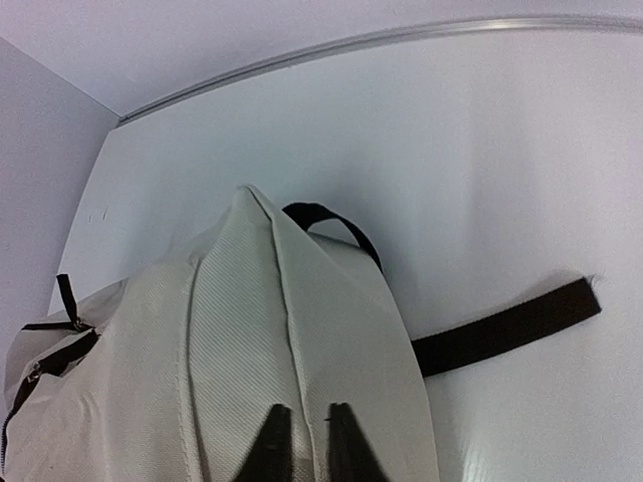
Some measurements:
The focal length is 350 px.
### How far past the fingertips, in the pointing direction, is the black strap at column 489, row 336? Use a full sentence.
The approach depth from the fingertips to the black strap at column 489, row 336 is about 8.3 cm.

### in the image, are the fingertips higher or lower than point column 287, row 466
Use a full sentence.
In the image, the fingertips appear higher than point column 287, row 466.

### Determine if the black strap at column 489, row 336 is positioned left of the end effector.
No

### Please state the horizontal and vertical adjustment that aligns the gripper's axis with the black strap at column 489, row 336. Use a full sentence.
The in-plane displacement from the gripper axis to the black strap at column 489, row 336 amounts to 10.6 cm to the right and 5.0 cm down.

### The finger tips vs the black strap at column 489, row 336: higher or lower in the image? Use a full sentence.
The finger tips are lower in the image.

